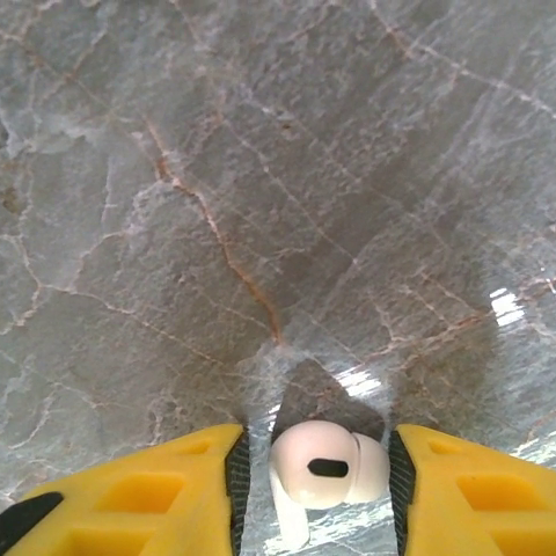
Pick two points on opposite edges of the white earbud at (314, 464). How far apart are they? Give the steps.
True size ≈ 1.6 cm
Opposite edges: (290, 427), (338, 502)
Size in the image = √((338 - 290)² + (502 - 427)²) = 89 px
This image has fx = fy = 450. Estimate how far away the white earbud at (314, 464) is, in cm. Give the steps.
Depth = focal length · true size / size in the image = 450 · 1.6 / 89 = 8.1 cm
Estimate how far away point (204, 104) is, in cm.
6.7
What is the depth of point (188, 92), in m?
0.066
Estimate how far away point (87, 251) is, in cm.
7.7
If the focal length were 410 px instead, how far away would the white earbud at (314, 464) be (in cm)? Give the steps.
Depth = focal length · true size / size in the image = 410 · 1.6 / 89 = 7.4 cm
